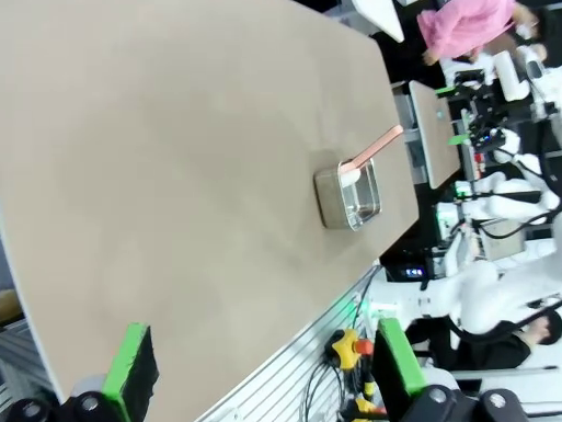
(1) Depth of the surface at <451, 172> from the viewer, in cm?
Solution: ~256 centimeters
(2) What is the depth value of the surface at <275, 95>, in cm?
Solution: ~64 centimeters
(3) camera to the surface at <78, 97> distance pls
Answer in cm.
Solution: ~35 centimeters
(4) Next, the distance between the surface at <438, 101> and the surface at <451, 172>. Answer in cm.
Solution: ~52 centimeters
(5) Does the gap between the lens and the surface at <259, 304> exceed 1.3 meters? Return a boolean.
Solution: False
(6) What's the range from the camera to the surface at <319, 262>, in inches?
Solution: ~27 inches
